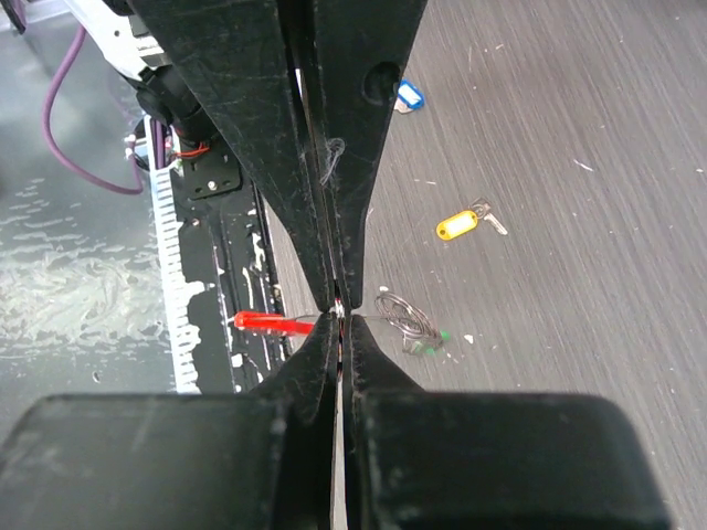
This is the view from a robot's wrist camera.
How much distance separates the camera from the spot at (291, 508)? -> Approximately 5.3 cm.
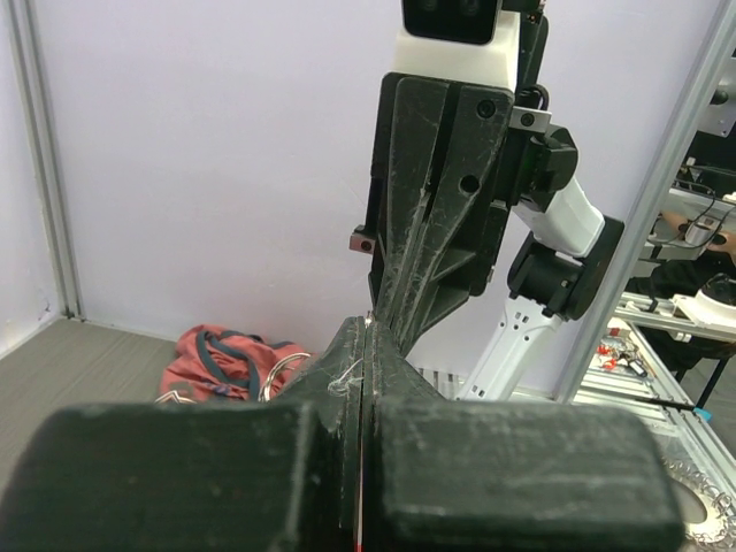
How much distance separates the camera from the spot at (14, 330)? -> Approximately 81.5 cm.
